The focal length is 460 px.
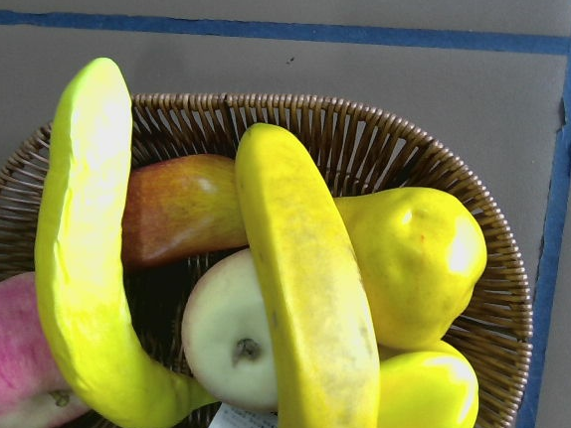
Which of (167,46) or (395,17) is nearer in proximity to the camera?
(395,17)

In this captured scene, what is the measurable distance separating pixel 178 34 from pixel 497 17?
0.626 ft

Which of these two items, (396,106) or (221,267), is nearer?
(221,267)

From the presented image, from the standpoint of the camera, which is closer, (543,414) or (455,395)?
(455,395)

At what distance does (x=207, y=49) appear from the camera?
288 millimetres

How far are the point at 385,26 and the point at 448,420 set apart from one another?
8.33 inches

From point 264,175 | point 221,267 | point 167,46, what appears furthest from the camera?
point 167,46

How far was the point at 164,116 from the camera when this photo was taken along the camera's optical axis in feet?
0.829

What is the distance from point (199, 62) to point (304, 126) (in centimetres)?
9.4

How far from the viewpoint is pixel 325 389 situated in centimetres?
17.3

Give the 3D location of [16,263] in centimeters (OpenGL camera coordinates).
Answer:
(-16.6, -3.1, -28.8)

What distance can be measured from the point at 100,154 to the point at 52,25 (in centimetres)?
16.1

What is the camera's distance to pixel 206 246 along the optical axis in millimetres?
239

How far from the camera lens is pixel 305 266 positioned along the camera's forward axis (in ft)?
0.600

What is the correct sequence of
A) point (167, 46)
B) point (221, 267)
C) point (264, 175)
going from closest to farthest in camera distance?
point (264, 175)
point (221, 267)
point (167, 46)

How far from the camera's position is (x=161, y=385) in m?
0.231

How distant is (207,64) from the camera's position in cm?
28.9

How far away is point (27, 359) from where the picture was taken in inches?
8.74

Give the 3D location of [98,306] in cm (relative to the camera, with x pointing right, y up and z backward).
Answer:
(-8.4, -4.2, -20.9)

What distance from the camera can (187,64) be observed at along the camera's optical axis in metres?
0.291

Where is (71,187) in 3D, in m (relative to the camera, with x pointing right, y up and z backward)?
(-0.093, 0.012, -0.200)

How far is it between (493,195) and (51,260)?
0.229 metres

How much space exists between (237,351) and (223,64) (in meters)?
0.175
